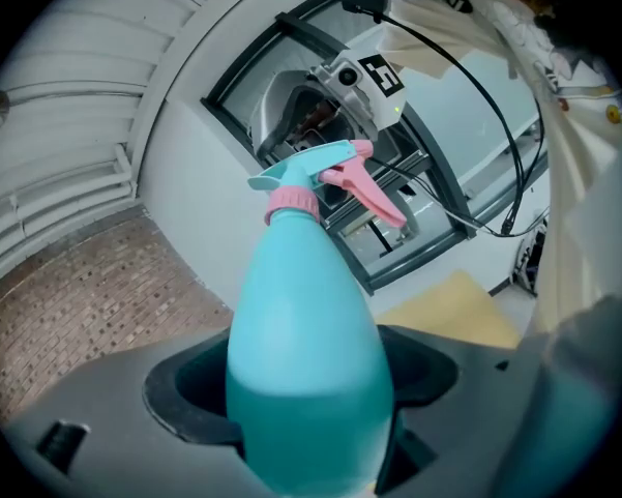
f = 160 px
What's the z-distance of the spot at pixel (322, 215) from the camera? 112.5 centimetres
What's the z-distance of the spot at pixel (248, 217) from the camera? 92.2 centimetres
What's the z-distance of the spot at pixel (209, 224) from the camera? 102.4 centimetres
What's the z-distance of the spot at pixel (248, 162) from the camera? 89.3 centimetres
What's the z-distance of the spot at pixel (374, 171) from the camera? 113.1 centimetres
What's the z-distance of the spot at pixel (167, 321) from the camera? 91.3 centimetres
